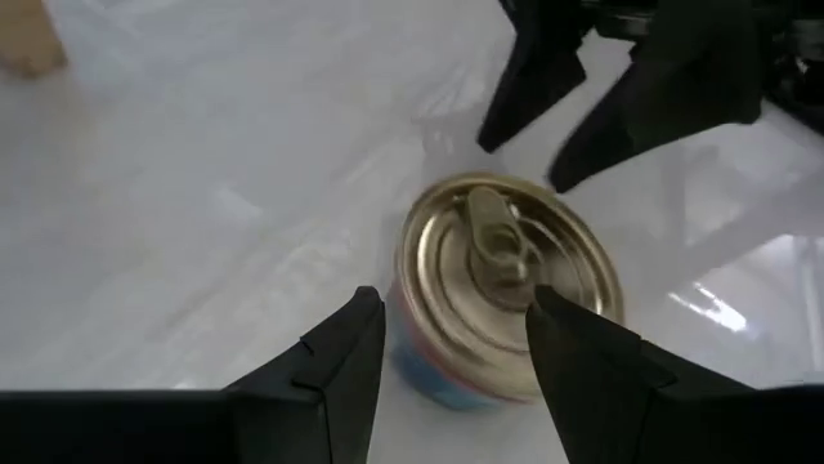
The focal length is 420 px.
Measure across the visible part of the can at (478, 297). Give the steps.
Real span: about 9.3 cm
Edge pixels: (400, 371), (571, 211)
Span in the image = sqrt((571 - 400)^2 + (371 - 211)^2) = 234 px
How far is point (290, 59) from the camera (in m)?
0.247
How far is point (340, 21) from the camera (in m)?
0.284
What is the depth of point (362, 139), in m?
0.230
